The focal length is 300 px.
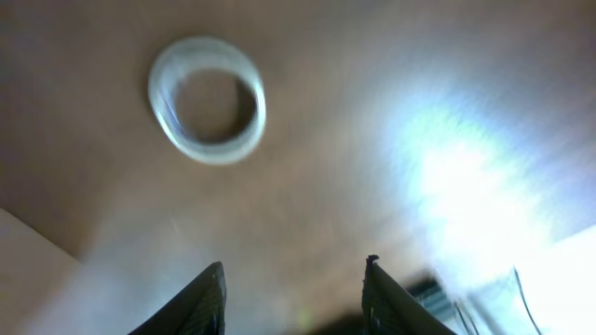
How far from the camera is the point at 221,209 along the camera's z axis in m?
0.320

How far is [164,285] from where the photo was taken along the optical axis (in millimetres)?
355

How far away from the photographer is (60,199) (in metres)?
0.299

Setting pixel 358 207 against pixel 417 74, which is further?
pixel 358 207

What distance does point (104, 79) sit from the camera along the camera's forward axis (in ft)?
0.847

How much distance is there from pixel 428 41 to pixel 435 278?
29.3 centimetres

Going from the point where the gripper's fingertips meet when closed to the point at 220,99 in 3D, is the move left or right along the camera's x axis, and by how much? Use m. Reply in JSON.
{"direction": "left", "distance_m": 0.068}

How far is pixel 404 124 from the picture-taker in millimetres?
300

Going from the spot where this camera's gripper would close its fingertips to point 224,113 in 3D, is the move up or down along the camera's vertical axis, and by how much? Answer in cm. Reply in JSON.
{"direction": "up", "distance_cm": 8.5}

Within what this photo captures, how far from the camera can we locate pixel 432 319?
6.2 centimetres

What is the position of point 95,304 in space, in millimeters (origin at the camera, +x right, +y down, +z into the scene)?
(-238, 165, 358)

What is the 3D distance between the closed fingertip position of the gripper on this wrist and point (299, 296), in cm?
31.5

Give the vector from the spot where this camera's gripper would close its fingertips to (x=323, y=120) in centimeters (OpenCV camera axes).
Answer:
(2.8, -7.9, 19.7)

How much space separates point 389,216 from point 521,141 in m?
0.160

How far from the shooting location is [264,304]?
0.382 metres

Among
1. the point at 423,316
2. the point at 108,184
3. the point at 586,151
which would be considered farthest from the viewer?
the point at 586,151

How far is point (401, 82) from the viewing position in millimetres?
283

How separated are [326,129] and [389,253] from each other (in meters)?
0.180

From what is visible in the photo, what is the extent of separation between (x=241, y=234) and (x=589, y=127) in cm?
39.3

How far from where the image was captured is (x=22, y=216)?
0.302 meters

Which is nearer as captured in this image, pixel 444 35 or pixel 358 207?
pixel 444 35

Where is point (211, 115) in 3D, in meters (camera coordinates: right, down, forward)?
(-0.077, -0.047, 0.279)

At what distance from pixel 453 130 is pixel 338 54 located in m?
0.144

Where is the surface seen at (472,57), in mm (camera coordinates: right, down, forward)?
(165, -102, 279)

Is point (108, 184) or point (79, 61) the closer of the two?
point (79, 61)

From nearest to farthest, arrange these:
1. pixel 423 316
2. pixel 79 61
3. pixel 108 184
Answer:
1. pixel 423 316
2. pixel 79 61
3. pixel 108 184

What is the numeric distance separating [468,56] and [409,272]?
10.18 inches
